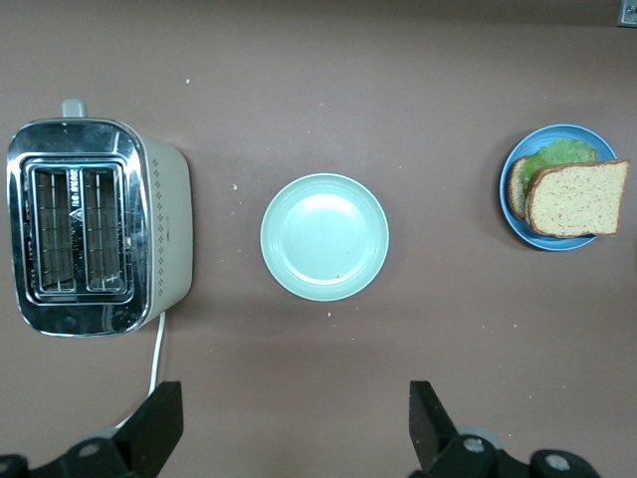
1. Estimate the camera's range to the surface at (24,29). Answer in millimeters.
The depth of the surface at (24,29) is 578mm.
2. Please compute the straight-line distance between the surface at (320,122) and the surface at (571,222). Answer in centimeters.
The surface at (571,222) lies at a distance from the surface at (320,122) of about 40.7cm.
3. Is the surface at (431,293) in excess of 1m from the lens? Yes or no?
No
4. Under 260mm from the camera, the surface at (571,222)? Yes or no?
No
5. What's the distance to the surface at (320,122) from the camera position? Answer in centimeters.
From the viewpoint of this photo, the surface at (320,122) is 60.4cm away.
